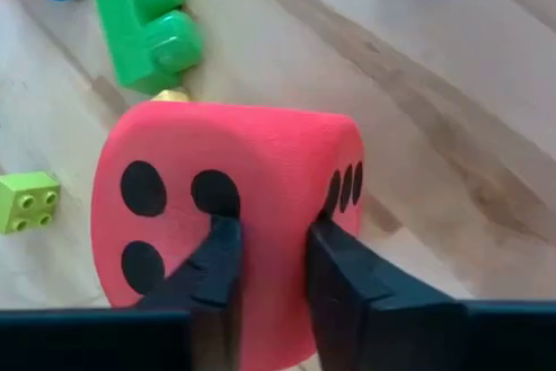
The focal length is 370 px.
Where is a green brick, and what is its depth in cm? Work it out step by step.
Location: (25, 193)
Edge pixels: (20, 174), (24, 228)
Size in pixels = sqrt((24 - 20)^2 + (228 - 174)^2) = 54 px
Real size: about 3.1 cm
Depth = focal length * real size / size in pixels = 370 * 3.1 / 54 = 21.2 cm
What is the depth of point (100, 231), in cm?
11.0
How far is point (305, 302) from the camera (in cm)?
9.4
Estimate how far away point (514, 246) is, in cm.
12.8
